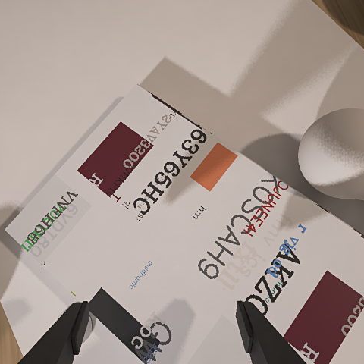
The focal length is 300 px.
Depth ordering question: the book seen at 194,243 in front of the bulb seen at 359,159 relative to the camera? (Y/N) N
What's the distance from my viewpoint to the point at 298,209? 16.6 centimeters
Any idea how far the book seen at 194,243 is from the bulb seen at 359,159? 8.9 centimeters
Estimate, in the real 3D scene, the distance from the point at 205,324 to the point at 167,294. 2.4 centimeters
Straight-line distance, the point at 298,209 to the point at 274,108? 7.3 centimeters
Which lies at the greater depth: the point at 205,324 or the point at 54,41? the point at 54,41
